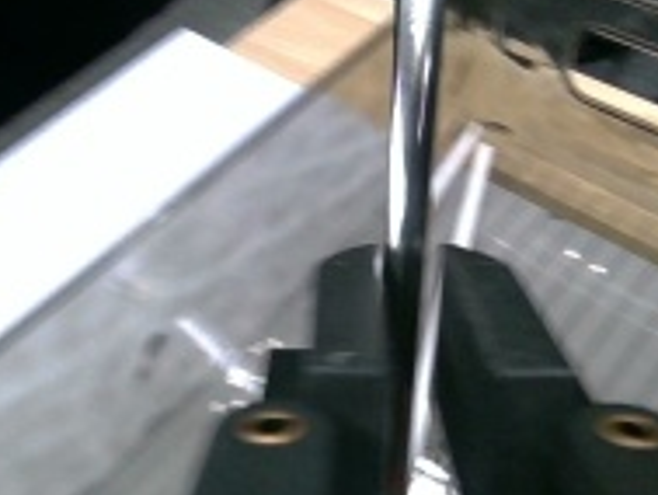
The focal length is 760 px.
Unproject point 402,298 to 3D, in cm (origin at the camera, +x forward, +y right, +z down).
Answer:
(9.2, 0.9, 0.6)

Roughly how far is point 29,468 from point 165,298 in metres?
0.058

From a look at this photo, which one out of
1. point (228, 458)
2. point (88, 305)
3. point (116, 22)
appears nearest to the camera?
point (228, 458)

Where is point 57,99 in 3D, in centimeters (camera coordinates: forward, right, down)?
(127.2, -45.6, -24.9)

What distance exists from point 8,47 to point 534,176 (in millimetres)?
1079

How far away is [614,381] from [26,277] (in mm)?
210

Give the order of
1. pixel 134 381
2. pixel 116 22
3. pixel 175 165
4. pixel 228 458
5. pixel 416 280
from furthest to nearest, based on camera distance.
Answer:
pixel 116 22
pixel 175 165
pixel 134 381
pixel 416 280
pixel 228 458

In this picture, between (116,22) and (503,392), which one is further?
(116,22)

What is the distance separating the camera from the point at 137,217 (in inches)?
11.62

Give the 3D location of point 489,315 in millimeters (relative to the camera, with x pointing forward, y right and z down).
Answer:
(83, 17, 7)

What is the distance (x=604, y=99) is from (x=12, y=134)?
3.807 feet

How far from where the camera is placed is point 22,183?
0.314 m

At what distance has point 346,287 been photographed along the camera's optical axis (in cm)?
9.1

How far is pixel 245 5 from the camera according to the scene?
1.348 m

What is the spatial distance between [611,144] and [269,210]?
0.420 feet

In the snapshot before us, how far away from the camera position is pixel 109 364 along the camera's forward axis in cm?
20.7

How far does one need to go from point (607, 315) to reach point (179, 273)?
0.137 meters

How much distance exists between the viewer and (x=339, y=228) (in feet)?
0.866

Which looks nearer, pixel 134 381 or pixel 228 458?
pixel 228 458

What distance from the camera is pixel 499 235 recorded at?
26.8cm

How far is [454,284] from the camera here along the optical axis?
0.091 meters

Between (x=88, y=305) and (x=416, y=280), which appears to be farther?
(x=88, y=305)

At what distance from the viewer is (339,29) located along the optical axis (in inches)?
14.71
